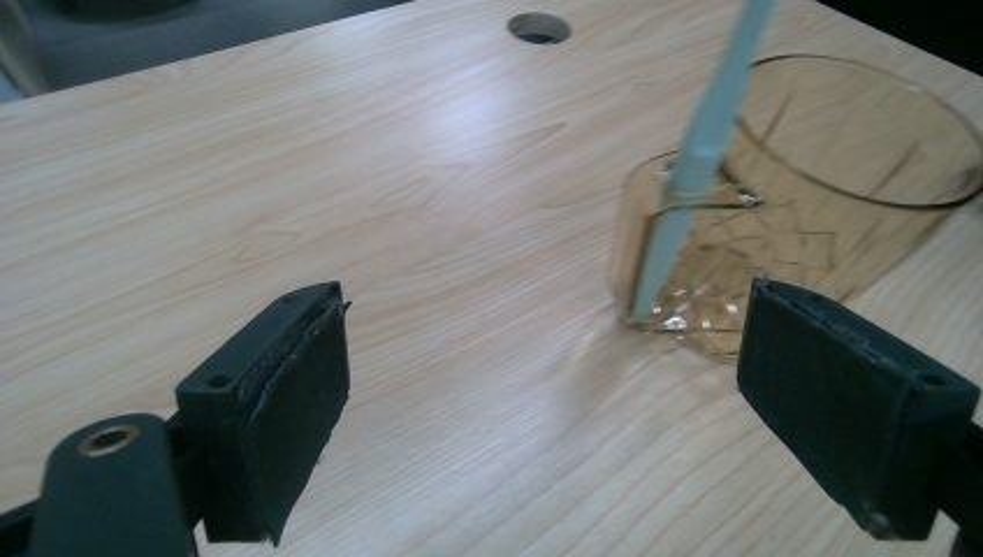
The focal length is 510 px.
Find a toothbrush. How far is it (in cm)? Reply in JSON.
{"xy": [708, 128], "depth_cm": 13.5}
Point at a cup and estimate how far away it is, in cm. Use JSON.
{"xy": [858, 149], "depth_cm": 19.0}
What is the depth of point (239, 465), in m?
0.06
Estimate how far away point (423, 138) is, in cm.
29.7
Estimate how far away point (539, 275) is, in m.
0.24
